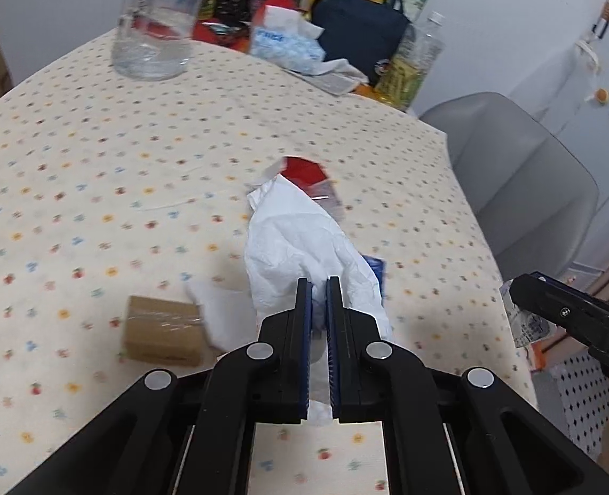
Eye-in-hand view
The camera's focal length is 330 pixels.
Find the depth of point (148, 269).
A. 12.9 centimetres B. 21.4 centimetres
B
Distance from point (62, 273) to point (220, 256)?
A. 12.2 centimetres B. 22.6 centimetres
A
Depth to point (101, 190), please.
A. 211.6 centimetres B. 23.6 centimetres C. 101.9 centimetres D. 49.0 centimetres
B
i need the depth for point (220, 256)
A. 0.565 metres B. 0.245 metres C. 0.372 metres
B
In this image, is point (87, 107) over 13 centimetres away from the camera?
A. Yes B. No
A
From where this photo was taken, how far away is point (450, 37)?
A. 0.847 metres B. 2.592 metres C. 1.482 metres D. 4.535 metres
A
